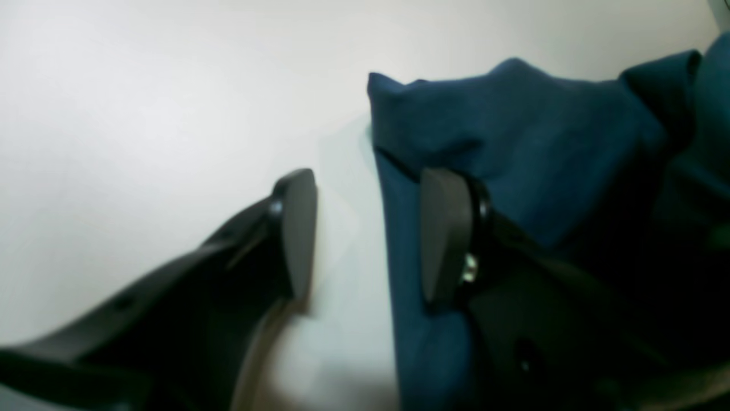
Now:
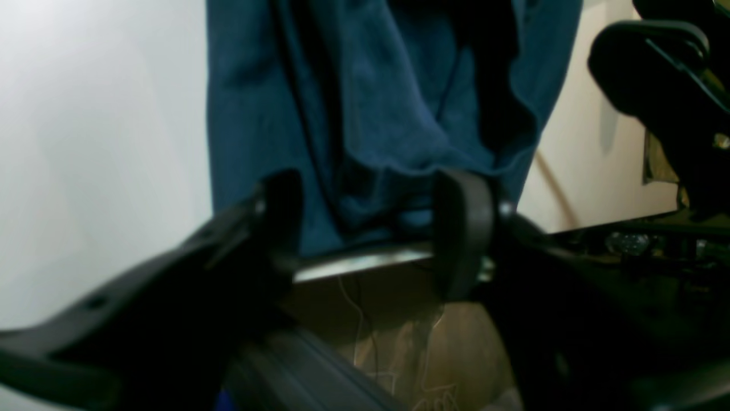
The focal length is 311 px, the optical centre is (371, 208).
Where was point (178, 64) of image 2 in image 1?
out of view
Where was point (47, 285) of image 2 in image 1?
out of view
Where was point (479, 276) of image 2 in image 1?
on the gripper
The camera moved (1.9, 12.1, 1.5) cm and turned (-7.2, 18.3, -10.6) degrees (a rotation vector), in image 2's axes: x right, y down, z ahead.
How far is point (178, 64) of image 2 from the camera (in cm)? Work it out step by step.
In image 1: out of view, so can't triangulate
Estimated depth ~ 10.2 cm
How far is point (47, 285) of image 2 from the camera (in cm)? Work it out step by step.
In image 1: out of view, so can't triangulate
Estimated depth ~ 8.7 cm
